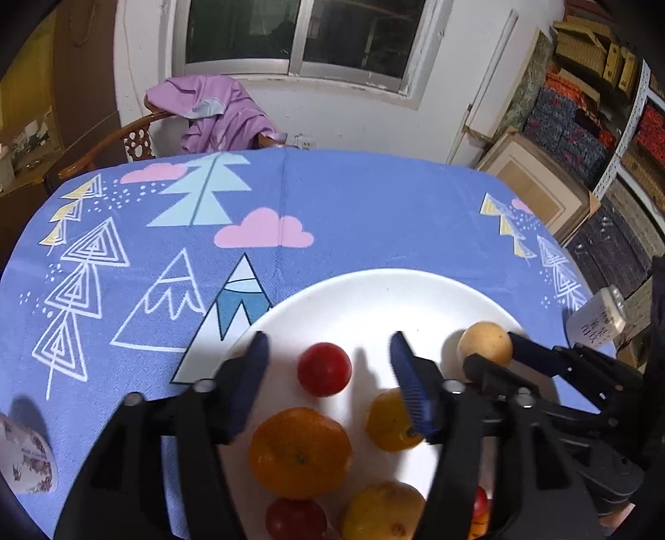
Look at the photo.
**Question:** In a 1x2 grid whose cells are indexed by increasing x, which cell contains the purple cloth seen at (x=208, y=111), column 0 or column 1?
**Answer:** column 0

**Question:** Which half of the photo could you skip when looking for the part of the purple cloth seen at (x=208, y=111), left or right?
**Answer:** right

